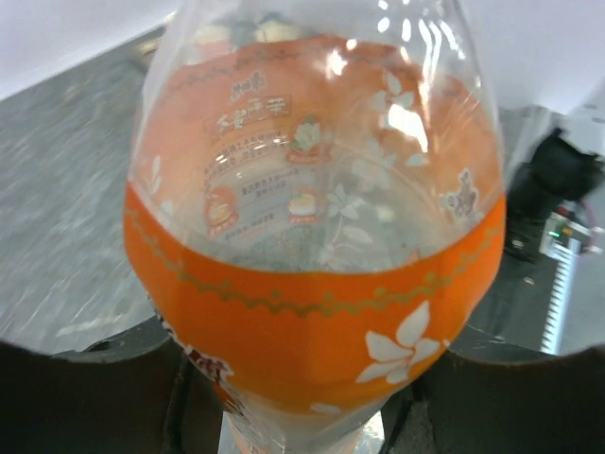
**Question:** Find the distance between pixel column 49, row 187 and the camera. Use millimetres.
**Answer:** 479

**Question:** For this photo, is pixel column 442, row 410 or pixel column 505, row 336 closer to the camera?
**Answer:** pixel column 442, row 410

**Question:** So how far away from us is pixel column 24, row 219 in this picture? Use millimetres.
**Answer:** 447

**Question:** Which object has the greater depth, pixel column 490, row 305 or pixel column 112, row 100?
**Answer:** pixel column 112, row 100

